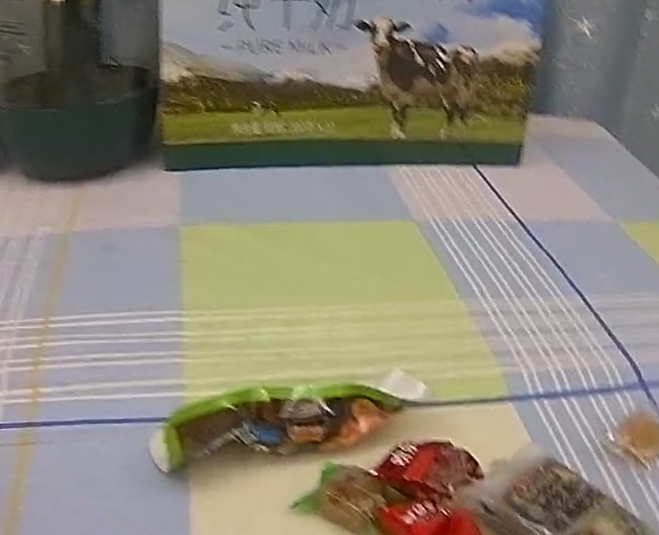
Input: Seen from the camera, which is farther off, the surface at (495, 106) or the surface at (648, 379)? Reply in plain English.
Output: Measured from the camera, the farther of the surface at (495, 106) and the surface at (648, 379) is the surface at (495, 106).
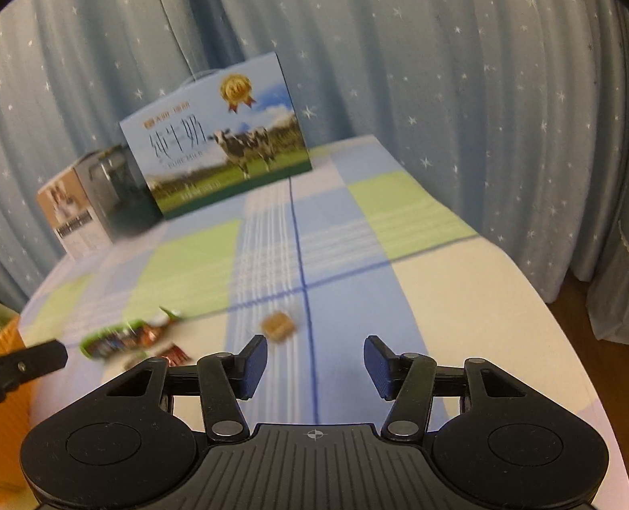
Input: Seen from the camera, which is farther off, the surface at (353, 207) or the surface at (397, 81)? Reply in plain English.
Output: Measured from the camera, the farther of the surface at (353, 207) and the surface at (397, 81) is the surface at (397, 81).
